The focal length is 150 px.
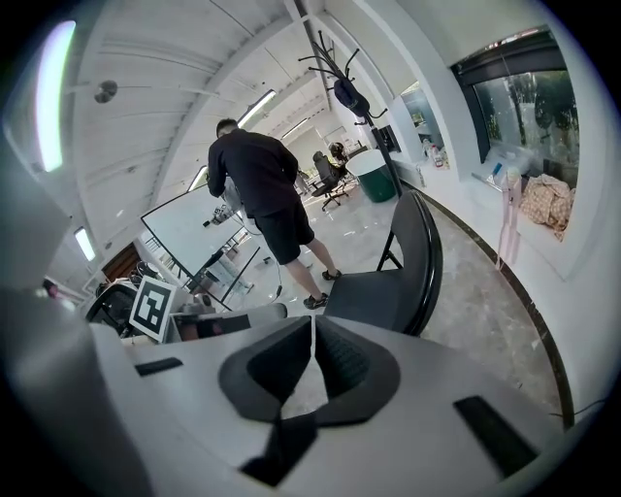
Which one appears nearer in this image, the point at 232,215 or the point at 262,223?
the point at 262,223

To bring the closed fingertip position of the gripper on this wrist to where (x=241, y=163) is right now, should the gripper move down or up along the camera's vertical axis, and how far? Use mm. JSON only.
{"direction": "up", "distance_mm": 558}

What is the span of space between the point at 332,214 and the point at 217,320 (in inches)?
113.27

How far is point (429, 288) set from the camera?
17.3 cm

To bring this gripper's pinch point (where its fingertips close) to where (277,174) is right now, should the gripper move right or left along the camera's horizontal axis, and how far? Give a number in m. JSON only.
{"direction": "left", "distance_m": 0.213}

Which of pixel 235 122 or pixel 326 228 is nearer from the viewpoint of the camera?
pixel 235 122

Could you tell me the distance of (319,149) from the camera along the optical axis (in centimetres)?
510.4

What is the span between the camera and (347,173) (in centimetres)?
371.0

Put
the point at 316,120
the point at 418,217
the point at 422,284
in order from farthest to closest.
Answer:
the point at 316,120, the point at 418,217, the point at 422,284

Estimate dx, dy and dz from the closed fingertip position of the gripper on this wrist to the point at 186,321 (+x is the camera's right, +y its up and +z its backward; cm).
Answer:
(-12.9, -3.1, -1.4)

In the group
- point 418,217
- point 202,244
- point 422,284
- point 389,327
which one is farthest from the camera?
point 202,244

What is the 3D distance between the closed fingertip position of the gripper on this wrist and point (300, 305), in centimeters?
141.2

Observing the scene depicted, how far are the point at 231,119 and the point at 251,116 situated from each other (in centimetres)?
271.4

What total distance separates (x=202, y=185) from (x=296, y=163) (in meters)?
1.779

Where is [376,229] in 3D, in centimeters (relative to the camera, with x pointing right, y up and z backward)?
(78.5, 18.3, -165.5)

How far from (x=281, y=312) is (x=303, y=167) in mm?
6348

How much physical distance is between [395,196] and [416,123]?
46.17 inches

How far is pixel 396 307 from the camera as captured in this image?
511 millimetres

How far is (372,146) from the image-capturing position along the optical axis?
9.230 feet

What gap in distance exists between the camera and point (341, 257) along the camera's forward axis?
5.447ft

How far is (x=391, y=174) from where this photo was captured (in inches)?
38.32

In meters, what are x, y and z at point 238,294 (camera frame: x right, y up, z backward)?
(-1.272, -0.870, -2.338)

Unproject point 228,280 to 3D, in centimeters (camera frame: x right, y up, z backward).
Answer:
(-124.1, -53.0, -200.7)

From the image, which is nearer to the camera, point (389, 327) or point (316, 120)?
point (389, 327)

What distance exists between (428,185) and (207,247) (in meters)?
2.743

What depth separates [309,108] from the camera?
4109 millimetres

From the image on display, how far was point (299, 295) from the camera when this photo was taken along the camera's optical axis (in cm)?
153.0
